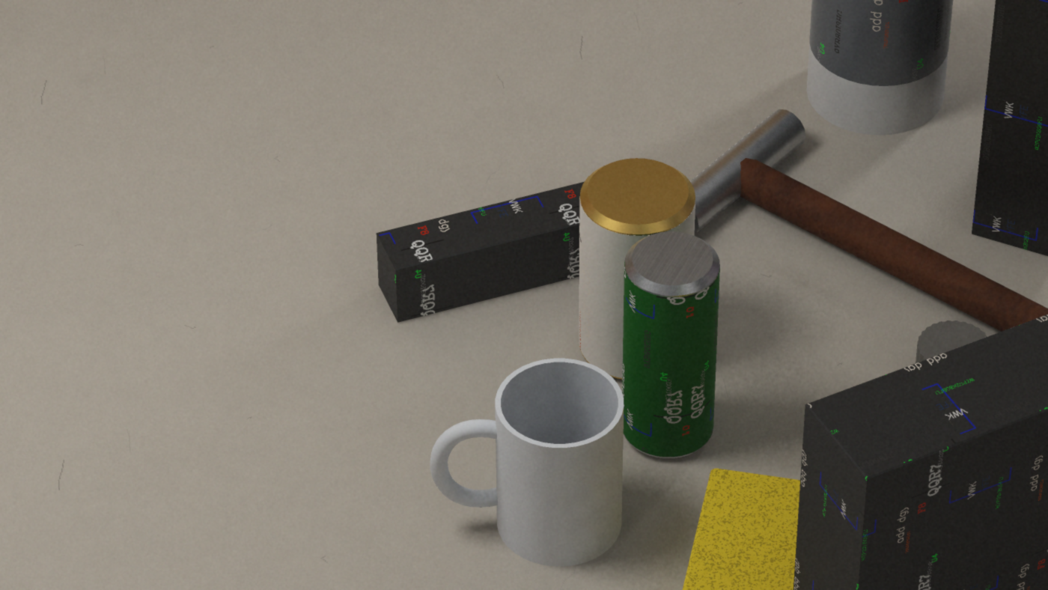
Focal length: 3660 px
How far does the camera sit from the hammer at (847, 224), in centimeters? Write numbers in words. two hundred twenty-one centimetres
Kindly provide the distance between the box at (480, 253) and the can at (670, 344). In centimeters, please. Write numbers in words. eighteen centimetres
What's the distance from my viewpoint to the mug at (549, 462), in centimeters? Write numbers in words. one hundred ninety-eight centimetres
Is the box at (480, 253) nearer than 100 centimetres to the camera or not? no
